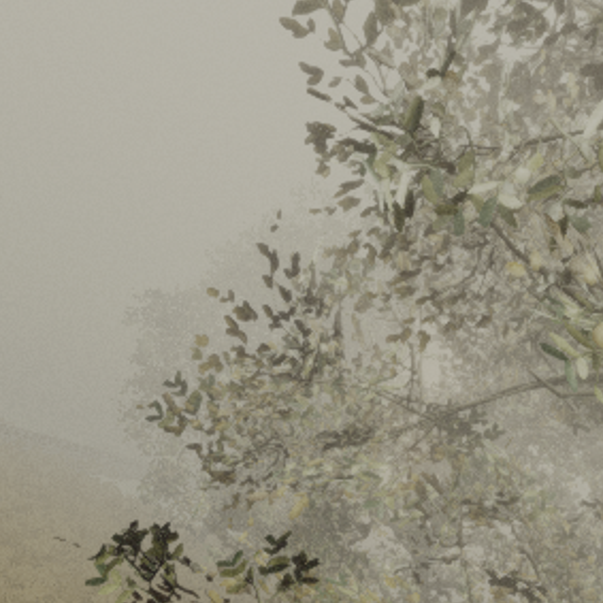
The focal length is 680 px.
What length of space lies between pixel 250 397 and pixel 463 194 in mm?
5042

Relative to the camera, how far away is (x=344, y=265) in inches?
368

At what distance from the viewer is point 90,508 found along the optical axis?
28630mm

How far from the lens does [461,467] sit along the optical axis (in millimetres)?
8167

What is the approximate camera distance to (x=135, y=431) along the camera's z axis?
3263 centimetres

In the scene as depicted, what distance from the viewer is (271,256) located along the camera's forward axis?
6482mm

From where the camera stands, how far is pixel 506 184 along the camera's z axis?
3718 millimetres

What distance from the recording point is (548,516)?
860 cm

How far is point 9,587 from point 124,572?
4.70m

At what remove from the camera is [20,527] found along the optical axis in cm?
1955

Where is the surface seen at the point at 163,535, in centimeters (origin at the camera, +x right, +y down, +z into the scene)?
(-118, 208, 599)

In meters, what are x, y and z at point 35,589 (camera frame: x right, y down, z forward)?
(-5.26, 5.86, 14.02)

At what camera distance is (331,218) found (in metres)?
30.1

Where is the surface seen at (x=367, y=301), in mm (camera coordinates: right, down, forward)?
(903, 48, 8916)
